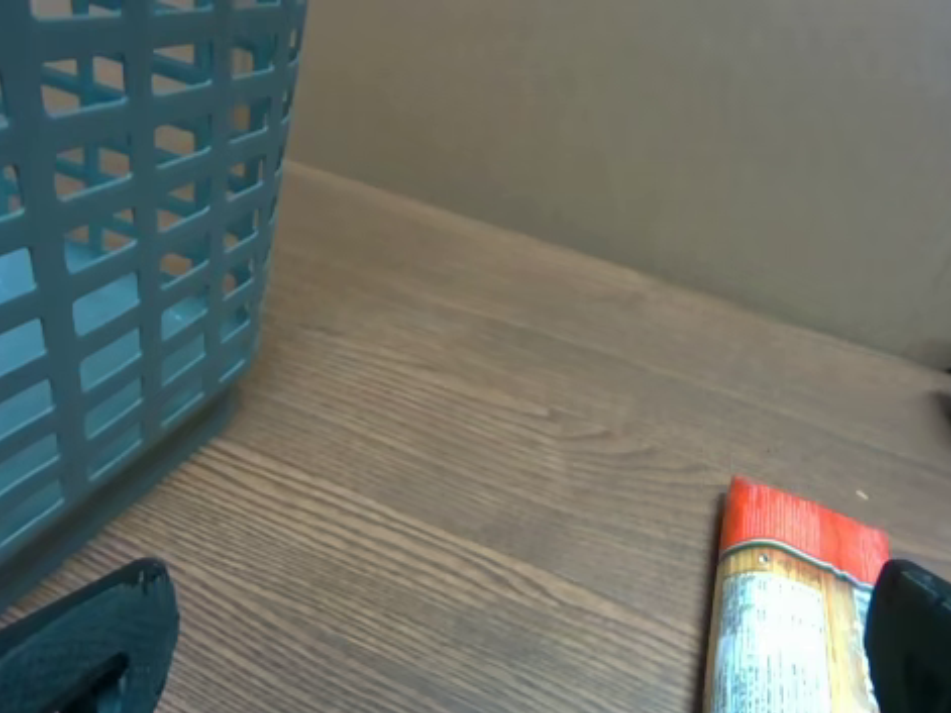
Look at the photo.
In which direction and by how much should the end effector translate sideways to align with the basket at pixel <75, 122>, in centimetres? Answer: My estimate is 11.5 centimeters to the left.
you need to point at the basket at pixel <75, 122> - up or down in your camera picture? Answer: The gripper should go up.
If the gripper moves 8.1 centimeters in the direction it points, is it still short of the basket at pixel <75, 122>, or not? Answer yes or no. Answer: yes
